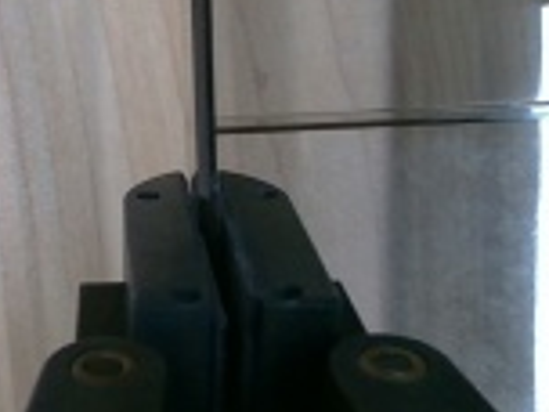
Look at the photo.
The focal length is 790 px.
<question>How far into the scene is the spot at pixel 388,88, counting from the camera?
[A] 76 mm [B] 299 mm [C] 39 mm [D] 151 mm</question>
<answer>[D]</answer>
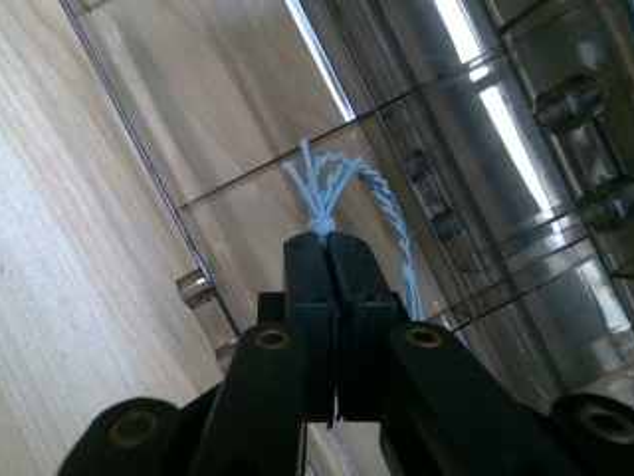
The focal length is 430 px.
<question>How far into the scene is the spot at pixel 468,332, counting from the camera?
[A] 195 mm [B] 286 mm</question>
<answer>[A]</answer>
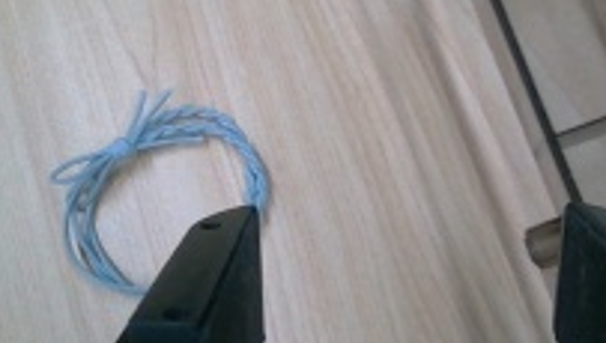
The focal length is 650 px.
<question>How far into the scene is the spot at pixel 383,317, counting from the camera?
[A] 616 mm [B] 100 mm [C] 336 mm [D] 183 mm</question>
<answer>[D]</answer>
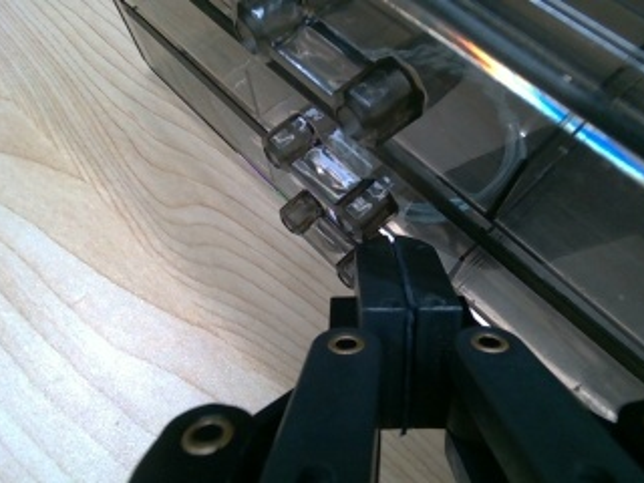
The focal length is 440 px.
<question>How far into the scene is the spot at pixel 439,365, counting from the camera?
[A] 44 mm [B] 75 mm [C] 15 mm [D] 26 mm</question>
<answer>[B]</answer>
